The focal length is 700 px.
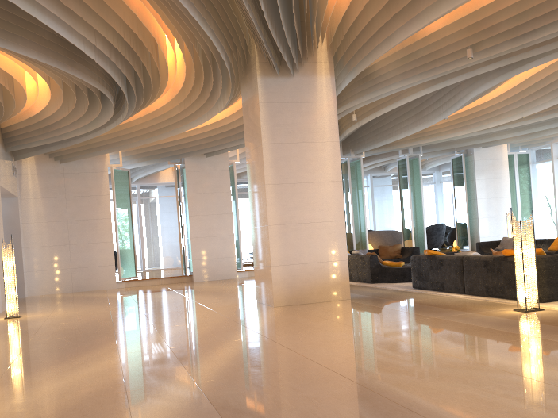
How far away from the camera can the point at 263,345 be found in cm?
686

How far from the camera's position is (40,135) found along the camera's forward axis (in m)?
15.9

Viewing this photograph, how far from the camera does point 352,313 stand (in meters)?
9.00

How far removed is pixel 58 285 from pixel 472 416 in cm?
1723

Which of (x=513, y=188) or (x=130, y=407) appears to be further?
(x=513, y=188)

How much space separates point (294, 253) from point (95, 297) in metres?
7.48

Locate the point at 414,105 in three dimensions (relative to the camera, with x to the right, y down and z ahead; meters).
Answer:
(3.11, -2.36, 16.08)

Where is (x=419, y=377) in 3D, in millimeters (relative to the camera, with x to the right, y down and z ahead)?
(966, 1164, 4749)

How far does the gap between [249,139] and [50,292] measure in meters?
10.1

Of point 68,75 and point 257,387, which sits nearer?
point 257,387

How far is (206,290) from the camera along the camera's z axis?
15.9m

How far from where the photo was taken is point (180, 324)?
30.8 feet

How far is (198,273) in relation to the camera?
20.0 m

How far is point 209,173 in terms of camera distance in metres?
20.3

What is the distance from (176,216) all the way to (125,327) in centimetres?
1836

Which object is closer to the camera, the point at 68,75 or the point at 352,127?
the point at 68,75

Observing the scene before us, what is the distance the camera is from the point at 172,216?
90.6 ft

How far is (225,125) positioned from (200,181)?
130 inches

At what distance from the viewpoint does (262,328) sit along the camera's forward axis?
8.18 metres

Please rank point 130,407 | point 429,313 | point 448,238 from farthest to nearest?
point 448,238
point 429,313
point 130,407

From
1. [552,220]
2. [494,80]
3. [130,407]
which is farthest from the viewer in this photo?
[552,220]

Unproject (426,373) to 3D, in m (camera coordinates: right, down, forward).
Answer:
(1.04, 1.16, 4.88)

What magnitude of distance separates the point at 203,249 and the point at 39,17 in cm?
1285
